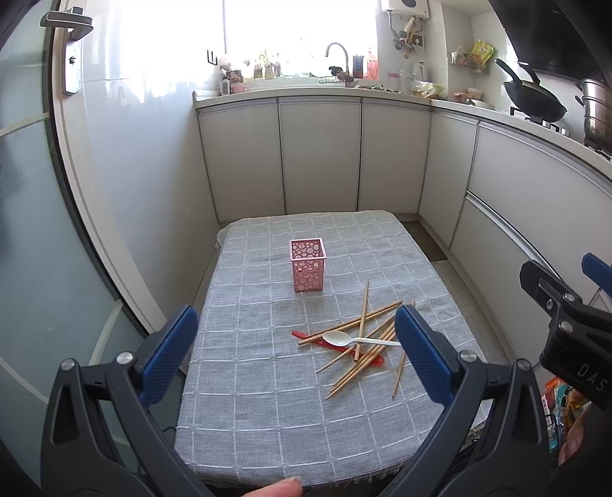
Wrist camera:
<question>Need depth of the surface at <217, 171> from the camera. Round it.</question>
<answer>It's about 43in away.</answer>
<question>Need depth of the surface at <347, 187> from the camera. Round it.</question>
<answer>It's about 46in away.</answer>
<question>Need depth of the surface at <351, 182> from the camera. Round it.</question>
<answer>It's about 45in away.</answer>
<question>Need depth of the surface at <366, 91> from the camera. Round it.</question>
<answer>It's about 35in away.</answer>
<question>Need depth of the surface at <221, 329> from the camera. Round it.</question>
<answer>It's about 17in away.</answer>
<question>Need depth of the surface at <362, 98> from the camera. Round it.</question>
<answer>It's about 36in away.</answer>
